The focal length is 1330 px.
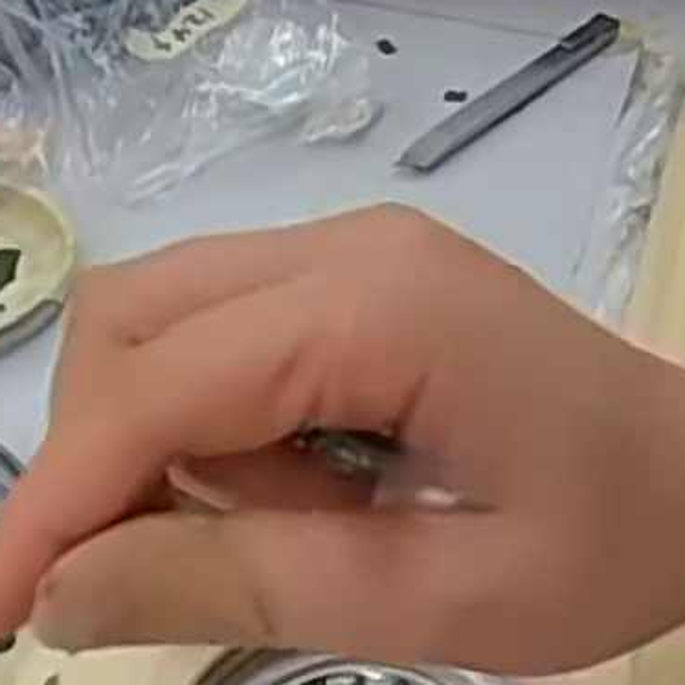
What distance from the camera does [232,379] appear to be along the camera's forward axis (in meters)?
0.190

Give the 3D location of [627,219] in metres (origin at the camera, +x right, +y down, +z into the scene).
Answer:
(0.096, -0.042, 0.441)

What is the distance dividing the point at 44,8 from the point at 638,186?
219mm

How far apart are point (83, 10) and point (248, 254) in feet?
1.019

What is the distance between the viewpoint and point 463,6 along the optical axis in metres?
0.552

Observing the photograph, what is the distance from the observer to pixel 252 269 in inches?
7.92

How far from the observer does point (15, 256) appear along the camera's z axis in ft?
1.397

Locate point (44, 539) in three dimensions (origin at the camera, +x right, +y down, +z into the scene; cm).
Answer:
(-4.1, 2.7, 19.3)

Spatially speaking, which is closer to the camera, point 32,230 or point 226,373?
point 226,373

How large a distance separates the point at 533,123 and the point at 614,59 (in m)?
0.058

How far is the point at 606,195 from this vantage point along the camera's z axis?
45.4cm

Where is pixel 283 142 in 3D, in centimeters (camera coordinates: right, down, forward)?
(-2.0, -6.9, 46.2)

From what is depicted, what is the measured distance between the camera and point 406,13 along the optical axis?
544 mm

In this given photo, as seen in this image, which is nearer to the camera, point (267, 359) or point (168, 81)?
point (267, 359)

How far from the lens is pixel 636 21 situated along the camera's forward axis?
53.5 centimetres

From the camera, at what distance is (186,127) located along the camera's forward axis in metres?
0.457

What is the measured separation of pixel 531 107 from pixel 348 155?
0.245 feet

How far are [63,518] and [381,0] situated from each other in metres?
0.402

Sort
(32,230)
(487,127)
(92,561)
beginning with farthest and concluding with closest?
(487,127), (32,230), (92,561)

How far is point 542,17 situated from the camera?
21.35 inches

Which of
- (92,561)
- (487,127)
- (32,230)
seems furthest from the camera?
(487,127)

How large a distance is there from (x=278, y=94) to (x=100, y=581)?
0.299m

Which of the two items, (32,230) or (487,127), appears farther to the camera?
(487,127)
